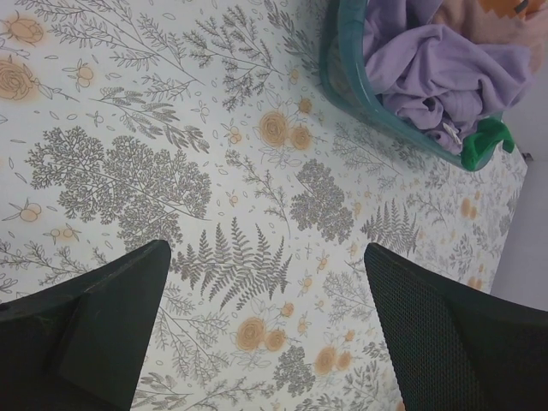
Question: Now find how far the surface at (87, 250) is from the surface at (514, 379). Reply in plain English.
Answer: roughly 0.295 m

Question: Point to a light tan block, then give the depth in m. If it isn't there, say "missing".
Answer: missing

Question: The lavender shirt located at (437, 74) and the surface at (332, 193): distance? Reply in plain English. If it isn't there, say "missing".
Answer: It's about 0.179 m.

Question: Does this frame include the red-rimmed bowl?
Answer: nope

Question: Does the surface at (435, 349) appear closer to the camera than the surface at (365, 395) in this picture?
Answer: yep

